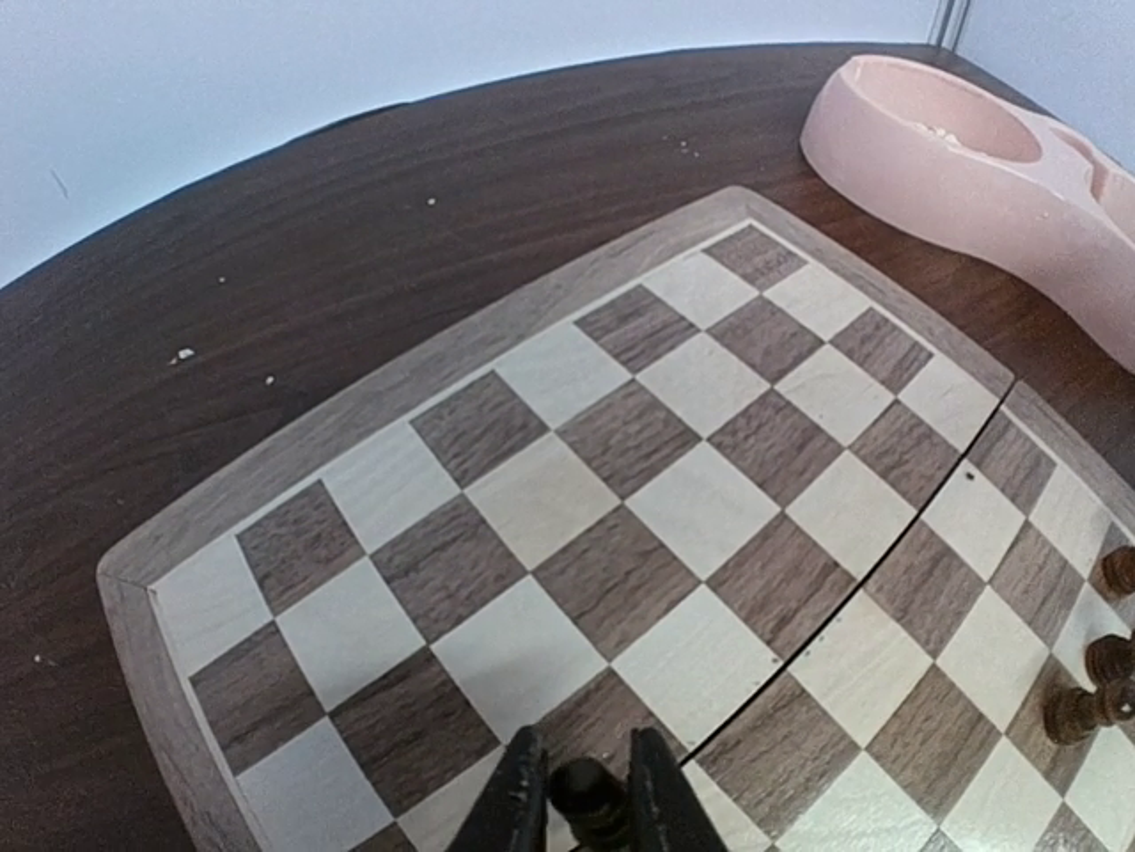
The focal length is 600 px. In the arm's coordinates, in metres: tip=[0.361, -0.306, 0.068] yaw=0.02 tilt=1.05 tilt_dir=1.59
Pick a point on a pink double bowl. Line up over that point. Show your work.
Pink double bowl: at (970, 173)
Where the gripper would land: (590, 755)
Gap right in the picture ~ 0.188 m
Gap up in the picture ~ 0.232 m
Picture right, in the arm's axes = (cos(yaw), sin(yaw)) = (cos(0.02), sin(0.02)) = (1.000, 0.020)
Picture up, in the arm's axes = (-sin(yaw), cos(yaw)) = (-0.020, 1.000)
Move = gap right * picture right + gap up * picture up = 0.188 * (1.000, 0.020) + 0.232 * (-0.020, 1.000) = (0.183, 0.236) m
Goal = tip + move = (0.361, -0.306) + (0.183, 0.236) = (0.544, -0.070) m
Distance to move = sqrt(0.183**2 + 0.236**2) = 0.299 m
Lined up already (within 0.02 m)? 0.299 >= 0.02, so no
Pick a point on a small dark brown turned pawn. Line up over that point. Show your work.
Small dark brown turned pawn: at (1077, 710)
Where the gripper would land: (590, 755)
Gap right in the picture ~ 0.126 m
Gap up in the picture ~ -0.005 m, ignoring height (the point only appears above the landing spot because of the viewpoint)
Picture right, in the arm's axes = (cos(yaw), sin(yaw)) = (cos(0.02), sin(0.02)) = (1.000, 0.020)
Picture up, in the arm's axes = (-sin(yaw), cos(yaw)) = (-0.020, 1.000)
Move = gap right * picture right + gap up * picture up = 0.126 * (1.000, 0.020) + (-0.005) * (-0.020, 1.000) = (0.126, -0.002) m
Goal = tip + move = (0.361, -0.306) + (0.126, -0.002) = (0.487, -0.308) m
Distance to move = sqrt(0.126**2 + (-0.002)**2) = 0.126 m
Lined up already (within 0.02 m)? 0.126 >= 0.02, so no
